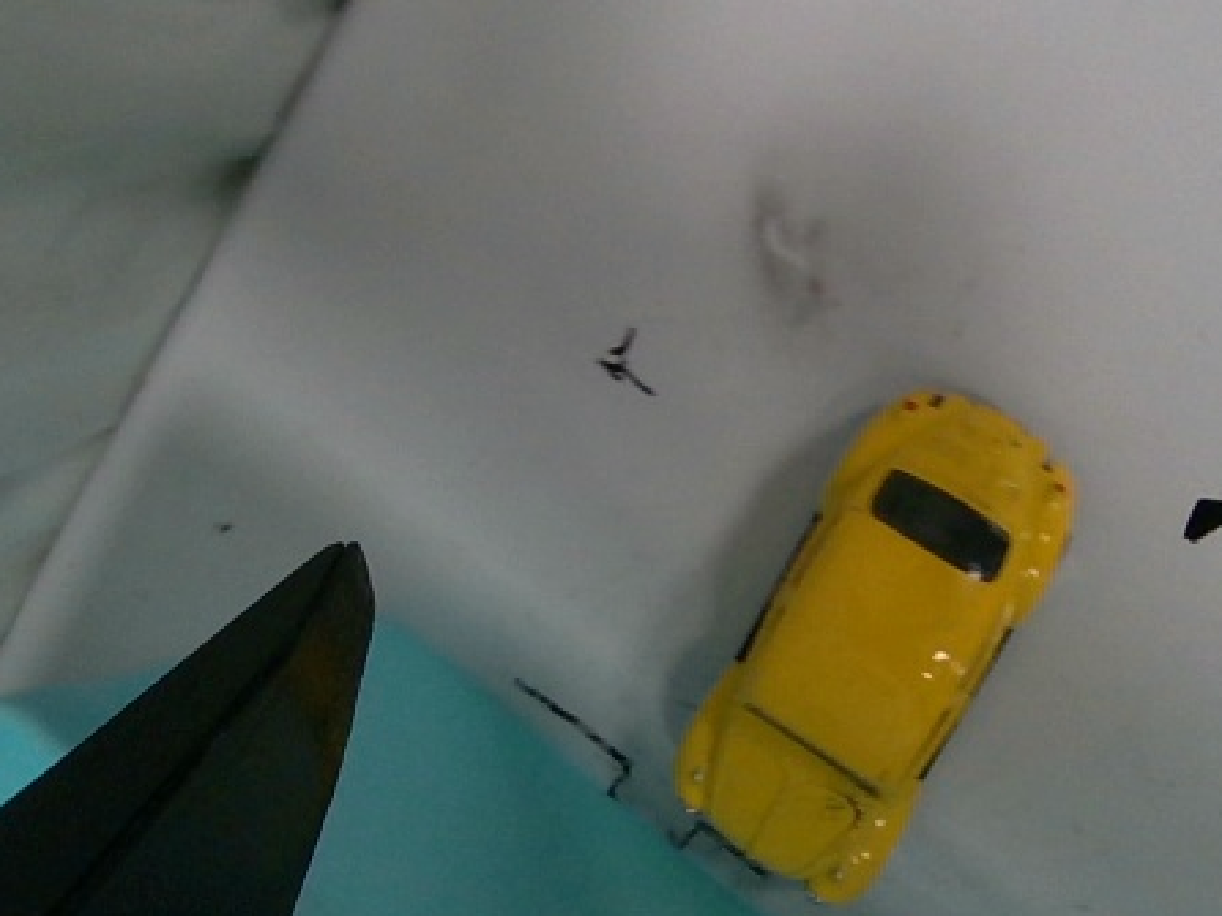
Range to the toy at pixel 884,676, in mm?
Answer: 193 mm
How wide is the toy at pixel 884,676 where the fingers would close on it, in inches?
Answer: 1.6 in
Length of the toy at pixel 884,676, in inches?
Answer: 4.0 in
